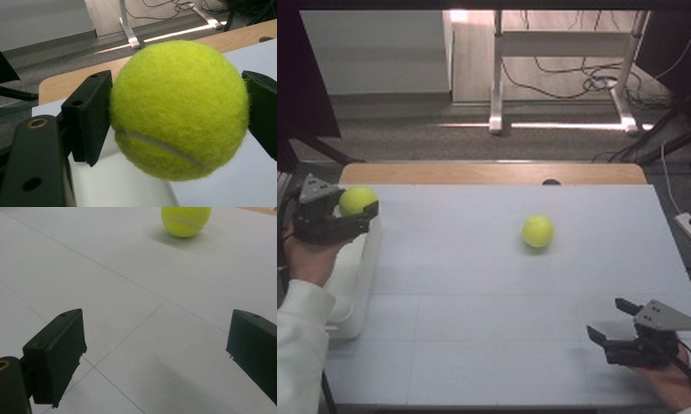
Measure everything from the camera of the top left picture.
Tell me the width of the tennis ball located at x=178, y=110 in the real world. 6.7 centimetres
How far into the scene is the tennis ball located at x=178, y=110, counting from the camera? 7.9 centimetres
